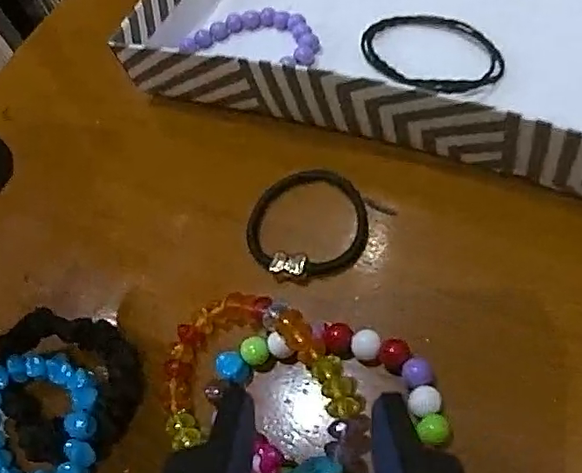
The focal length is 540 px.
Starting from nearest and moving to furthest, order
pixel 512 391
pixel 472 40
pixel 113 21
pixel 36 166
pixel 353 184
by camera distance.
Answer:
pixel 512 391 → pixel 353 184 → pixel 472 40 → pixel 36 166 → pixel 113 21

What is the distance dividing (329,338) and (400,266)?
36 millimetres

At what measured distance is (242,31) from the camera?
26.3 centimetres

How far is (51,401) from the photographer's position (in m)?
0.19

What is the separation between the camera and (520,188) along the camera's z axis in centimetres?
18.4

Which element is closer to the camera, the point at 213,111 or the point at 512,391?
the point at 512,391

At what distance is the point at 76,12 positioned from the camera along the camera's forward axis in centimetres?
34.4

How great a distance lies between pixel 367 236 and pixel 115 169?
0.13 metres

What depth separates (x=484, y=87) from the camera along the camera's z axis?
0.677 feet

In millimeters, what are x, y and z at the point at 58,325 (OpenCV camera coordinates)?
(-87, 32, 183)

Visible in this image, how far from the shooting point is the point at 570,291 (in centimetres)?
15.9

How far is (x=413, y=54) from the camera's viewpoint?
22.5cm

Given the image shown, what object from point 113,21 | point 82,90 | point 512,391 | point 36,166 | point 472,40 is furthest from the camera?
point 113,21

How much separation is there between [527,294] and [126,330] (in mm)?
145

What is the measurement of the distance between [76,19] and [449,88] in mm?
272

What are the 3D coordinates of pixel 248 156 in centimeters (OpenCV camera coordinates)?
(-1.8, -3.4, 22.3)

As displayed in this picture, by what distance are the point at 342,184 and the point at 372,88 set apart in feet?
0.13

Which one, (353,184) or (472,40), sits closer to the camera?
(353,184)

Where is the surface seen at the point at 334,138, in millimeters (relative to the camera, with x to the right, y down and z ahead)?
(18, -40, 216)

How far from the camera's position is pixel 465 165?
0.19 metres

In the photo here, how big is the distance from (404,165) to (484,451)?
10.9 centimetres

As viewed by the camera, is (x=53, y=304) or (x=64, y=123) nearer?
(x=53, y=304)

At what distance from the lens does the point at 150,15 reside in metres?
0.25
